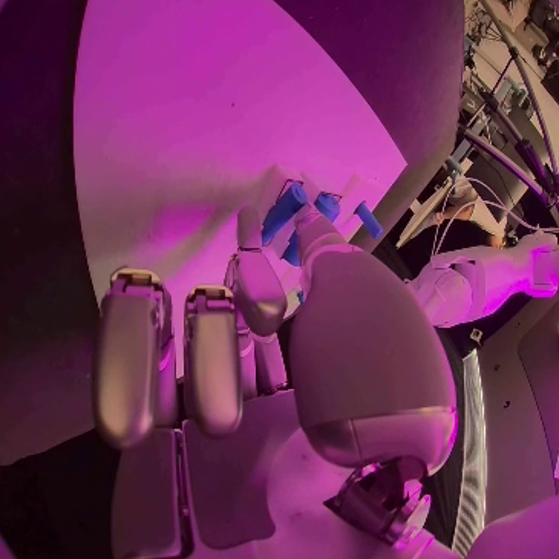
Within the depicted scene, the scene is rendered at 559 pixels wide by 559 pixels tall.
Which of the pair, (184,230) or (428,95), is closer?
(184,230)

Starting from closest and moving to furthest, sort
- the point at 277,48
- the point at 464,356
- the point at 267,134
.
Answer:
1. the point at 277,48
2. the point at 267,134
3. the point at 464,356

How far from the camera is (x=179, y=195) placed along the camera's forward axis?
0.097 m

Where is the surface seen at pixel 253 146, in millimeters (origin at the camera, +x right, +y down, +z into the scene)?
(-15, -58, 103)

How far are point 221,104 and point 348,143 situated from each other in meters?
0.113

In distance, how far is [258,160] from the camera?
112mm

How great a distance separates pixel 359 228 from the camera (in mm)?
373

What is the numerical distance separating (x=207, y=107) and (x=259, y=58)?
2.9 centimetres

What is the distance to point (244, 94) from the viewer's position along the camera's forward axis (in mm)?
78

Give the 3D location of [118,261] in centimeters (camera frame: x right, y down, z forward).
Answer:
(-9.1, -0.8, 9.6)

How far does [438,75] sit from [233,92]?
24.8 centimetres

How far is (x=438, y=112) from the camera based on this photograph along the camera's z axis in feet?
0.701

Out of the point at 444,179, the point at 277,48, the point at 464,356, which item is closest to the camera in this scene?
the point at 277,48

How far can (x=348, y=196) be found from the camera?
0.212 m

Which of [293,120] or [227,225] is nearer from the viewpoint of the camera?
[293,120]

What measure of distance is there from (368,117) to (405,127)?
98mm

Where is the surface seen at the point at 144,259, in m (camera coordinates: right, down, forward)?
(-0.081, -0.009, 0.108)

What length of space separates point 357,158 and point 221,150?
5.32 inches

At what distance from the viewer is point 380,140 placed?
174 millimetres

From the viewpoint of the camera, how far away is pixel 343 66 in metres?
0.093

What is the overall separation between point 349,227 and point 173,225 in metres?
0.255

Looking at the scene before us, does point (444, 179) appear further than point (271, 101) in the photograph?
Yes

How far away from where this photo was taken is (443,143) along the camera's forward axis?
335 mm
